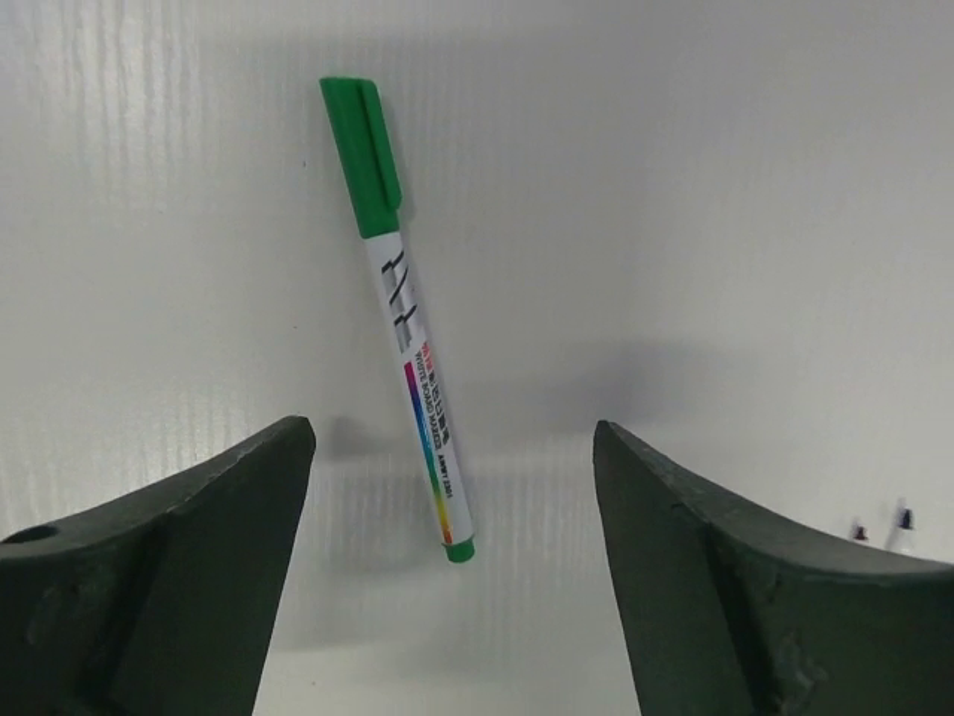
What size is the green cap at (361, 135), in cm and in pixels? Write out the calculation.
Real span ≈ 3.9 cm
Opposite edges: (347, 78), (385, 233)
Span in pixels = √((385 − 347)² + (233 − 78)²) = 160 px
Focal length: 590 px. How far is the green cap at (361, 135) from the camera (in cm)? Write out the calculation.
Distance from the camera = focal length × real span ÷ span in pixels = 590 × 3.9 ÷ 160 = 14.4 cm
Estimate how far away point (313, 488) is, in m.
0.173
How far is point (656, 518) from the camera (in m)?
0.094
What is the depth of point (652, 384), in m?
0.184
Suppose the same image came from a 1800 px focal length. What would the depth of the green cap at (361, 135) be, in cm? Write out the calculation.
Distance from the camera = focal length × real span ÷ span in pixels = 1800 × 3.9 ÷ 160 = 43.9 cm
